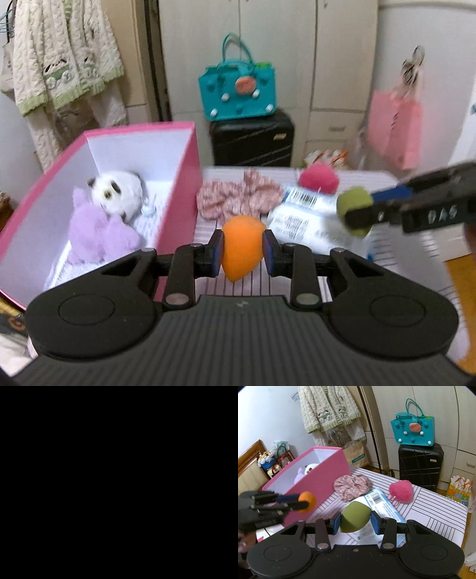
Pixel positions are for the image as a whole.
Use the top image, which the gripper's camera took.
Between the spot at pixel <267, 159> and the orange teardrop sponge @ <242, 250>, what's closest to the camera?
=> Should be the orange teardrop sponge @ <242, 250>.
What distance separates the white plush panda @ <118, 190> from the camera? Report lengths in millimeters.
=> The depth is 264 mm.
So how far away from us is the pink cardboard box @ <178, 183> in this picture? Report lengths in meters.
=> 0.218 m, roughly.
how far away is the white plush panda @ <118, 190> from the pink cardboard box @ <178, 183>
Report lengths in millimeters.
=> 112 mm
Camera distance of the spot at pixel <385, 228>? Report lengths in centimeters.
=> It's about 29.1 cm away.
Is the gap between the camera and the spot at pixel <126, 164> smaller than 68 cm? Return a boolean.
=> true
